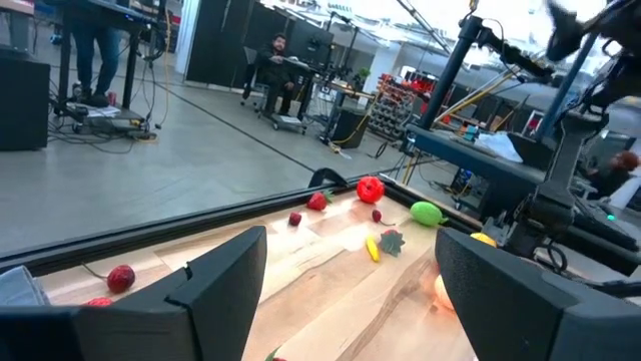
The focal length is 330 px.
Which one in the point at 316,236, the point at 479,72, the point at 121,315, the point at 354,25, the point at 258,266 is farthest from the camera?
the point at 354,25

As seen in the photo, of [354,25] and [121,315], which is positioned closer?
[121,315]

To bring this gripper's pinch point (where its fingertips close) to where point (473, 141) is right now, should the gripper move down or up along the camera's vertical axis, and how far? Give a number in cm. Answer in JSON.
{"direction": "up", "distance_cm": 17.5}

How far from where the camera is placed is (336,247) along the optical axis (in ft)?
1.661

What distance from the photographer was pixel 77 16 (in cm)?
236.0

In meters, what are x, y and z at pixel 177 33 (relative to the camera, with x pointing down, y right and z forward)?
(-1.987, -1.930, 4.266)

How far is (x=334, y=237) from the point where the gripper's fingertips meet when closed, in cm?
42.9

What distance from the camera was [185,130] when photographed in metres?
2.965

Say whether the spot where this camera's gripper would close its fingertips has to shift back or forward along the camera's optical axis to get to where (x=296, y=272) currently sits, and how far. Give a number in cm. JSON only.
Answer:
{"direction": "forward", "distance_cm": 31.4}

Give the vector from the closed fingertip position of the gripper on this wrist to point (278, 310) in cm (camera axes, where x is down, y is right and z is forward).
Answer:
(12.0, -5.9, 24.5)

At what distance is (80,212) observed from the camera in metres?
1.610

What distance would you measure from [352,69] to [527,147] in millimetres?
3531

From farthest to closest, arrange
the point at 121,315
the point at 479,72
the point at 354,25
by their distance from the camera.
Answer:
the point at 354,25 > the point at 479,72 > the point at 121,315

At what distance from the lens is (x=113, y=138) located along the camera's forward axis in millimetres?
2431

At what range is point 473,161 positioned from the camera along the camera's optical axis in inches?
39.00

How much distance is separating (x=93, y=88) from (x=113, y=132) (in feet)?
1.940

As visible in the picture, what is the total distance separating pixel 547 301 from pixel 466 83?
4465 millimetres

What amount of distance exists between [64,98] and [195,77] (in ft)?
6.979

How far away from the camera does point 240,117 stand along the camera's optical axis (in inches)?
149.24

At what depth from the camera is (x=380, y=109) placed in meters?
4.208

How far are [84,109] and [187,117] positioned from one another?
0.917m

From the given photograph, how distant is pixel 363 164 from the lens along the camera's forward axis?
339.5 centimetres

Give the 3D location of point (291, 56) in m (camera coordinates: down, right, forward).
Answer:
(-1.640, -0.405, 4.184)

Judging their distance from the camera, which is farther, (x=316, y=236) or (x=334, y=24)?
(x=334, y=24)

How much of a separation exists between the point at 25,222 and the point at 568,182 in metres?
2.010

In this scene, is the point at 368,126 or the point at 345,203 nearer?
the point at 345,203

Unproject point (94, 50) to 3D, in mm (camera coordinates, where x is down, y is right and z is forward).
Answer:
(-1155, -1989, 2789)
